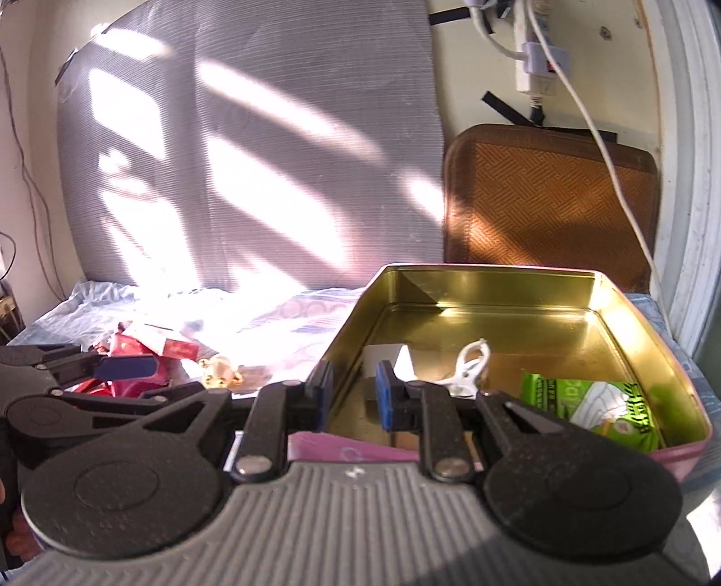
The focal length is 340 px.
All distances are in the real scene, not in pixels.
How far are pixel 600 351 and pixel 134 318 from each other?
2.250ft

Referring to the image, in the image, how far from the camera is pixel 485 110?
37.3 centimetres

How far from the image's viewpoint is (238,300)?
0.514 metres

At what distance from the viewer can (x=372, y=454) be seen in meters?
0.168

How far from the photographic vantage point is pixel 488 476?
0.052m

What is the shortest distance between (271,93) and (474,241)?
1.140 feet

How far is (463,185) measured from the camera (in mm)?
402

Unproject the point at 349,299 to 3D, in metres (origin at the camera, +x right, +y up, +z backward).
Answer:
(-0.009, -0.010, -0.480)

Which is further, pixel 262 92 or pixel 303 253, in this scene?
pixel 303 253

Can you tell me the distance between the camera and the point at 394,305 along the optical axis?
459 millimetres

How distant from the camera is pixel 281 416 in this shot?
3.01 inches

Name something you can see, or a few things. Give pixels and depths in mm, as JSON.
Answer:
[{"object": "tin", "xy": [635, 338], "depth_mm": 257}]

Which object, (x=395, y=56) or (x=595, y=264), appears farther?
(x=595, y=264)

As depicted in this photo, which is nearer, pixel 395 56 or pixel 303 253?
pixel 395 56

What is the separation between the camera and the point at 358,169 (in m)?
0.432

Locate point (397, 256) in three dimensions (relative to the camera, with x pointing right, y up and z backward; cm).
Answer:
(6.0, 5.0, -47.4)

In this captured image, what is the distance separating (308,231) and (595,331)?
419mm

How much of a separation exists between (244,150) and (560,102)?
45.7cm
